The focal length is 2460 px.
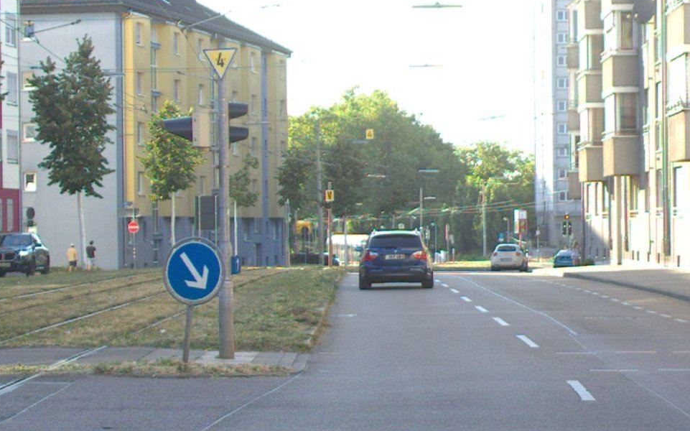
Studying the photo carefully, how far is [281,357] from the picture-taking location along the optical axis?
90.3ft

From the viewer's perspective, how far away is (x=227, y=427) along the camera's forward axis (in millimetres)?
18058

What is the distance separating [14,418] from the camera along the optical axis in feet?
61.1

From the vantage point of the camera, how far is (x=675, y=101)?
77.4 meters

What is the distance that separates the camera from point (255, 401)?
20586 mm

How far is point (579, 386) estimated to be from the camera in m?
23.0

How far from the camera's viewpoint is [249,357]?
2718 cm
